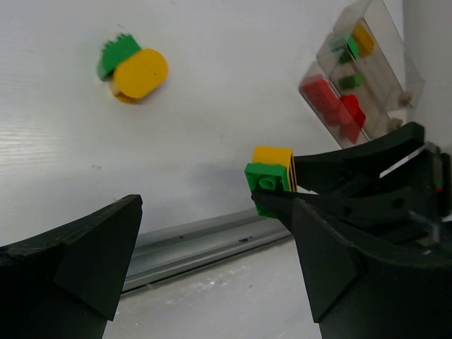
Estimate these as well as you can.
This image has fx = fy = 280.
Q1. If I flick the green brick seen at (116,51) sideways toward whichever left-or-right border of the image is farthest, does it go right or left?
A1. Right.

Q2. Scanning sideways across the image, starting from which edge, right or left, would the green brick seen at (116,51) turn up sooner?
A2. Left.

